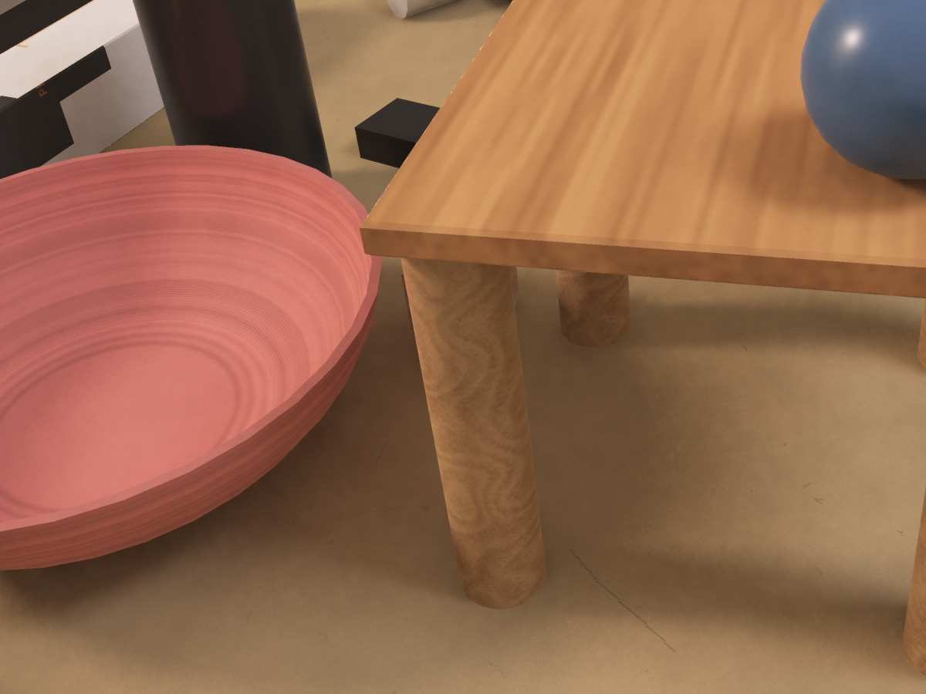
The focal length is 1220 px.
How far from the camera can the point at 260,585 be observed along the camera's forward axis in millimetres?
317

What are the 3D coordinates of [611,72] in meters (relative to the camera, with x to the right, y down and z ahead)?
(0.033, -0.062, 0.274)

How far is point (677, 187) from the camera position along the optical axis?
23.2 cm

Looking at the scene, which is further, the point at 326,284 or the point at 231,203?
the point at 231,203

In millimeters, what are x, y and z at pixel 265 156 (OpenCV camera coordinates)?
(-64, -62, 400)

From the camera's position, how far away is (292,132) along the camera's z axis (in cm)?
43.0

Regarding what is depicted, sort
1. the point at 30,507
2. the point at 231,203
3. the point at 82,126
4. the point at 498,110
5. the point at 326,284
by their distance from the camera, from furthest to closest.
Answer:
the point at 82,126 → the point at 231,203 → the point at 326,284 → the point at 30,507 → the point at 498,110

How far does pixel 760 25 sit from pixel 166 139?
0.31 meters

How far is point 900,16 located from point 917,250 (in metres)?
0.04

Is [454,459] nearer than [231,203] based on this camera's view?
Yes

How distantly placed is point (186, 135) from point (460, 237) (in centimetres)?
22.5

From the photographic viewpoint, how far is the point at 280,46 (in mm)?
413

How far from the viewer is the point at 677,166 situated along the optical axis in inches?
9.38

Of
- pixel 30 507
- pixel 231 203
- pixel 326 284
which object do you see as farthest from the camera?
pixel 231 203

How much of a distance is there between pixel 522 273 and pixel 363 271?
0.07 m

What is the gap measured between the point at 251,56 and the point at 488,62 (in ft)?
0.48

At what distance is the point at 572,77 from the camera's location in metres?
0.28

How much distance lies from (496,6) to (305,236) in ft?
0.83

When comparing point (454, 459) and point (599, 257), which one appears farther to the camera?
point (454, 459)

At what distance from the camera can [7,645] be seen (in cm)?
31.2

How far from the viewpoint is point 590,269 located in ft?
0.74

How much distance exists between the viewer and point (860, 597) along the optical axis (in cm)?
29.1

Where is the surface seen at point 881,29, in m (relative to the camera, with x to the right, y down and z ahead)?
(0.069, -0.052, 0.201)
